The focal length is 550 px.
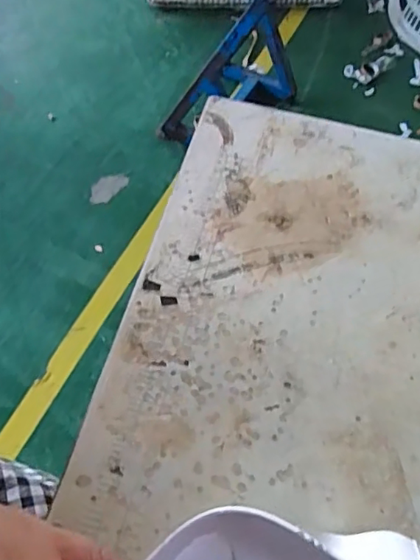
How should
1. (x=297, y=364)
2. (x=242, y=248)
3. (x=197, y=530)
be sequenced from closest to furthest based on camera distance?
(x=197, y=530) < (x=297, y=364) < (x=242, y=248)

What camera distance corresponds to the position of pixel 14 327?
1.063 meters

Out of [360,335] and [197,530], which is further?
[360,335]

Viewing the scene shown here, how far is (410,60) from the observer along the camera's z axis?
1.439 metres

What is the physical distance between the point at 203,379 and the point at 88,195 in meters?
0.999

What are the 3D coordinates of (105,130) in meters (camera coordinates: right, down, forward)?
(-0.258, -0.368, 1.320)

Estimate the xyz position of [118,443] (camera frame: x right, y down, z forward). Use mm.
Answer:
(-48, 84, 284)

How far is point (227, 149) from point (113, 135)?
0.995 metres

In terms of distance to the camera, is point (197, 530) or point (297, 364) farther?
point (297, 364)

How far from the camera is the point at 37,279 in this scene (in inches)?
44.33

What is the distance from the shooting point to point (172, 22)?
1.480 meters

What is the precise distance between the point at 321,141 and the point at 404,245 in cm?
9.7

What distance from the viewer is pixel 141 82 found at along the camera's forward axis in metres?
1.398

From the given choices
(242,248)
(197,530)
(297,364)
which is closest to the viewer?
(197,530)

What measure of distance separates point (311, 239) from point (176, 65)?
49.07 inches

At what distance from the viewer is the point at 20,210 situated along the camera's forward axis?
1208 millimetres

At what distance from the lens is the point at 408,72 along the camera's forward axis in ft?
4.679

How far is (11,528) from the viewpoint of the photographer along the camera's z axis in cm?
23.3

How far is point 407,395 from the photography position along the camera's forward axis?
0.304 m

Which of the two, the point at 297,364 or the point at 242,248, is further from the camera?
the point at 242,248

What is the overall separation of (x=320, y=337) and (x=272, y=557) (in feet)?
0.397

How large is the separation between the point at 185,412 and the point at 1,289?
91.3 centimetres

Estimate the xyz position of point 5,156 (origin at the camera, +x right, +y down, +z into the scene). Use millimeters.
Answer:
(-477, -289, 1252)
